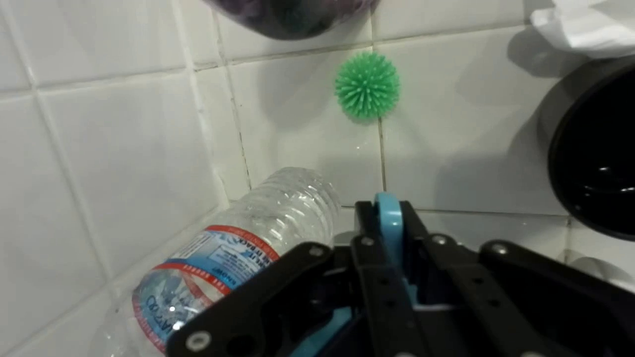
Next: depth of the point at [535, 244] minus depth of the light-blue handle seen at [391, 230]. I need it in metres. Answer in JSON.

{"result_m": 0.082}

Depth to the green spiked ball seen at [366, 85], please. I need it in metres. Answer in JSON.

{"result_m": 0.207}

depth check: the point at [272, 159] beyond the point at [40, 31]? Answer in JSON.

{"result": true}

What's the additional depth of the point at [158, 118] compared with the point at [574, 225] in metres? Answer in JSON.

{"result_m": 0.033}

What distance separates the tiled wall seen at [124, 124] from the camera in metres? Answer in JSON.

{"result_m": 0.231}

